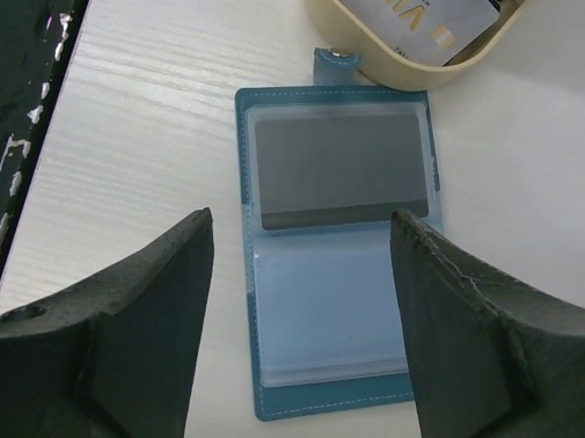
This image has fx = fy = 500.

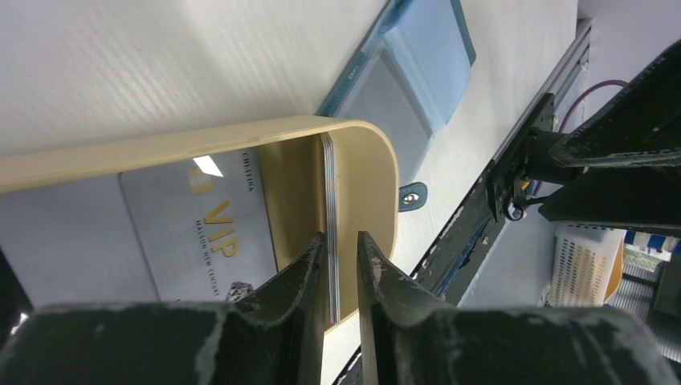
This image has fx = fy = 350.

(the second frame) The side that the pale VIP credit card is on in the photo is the left.
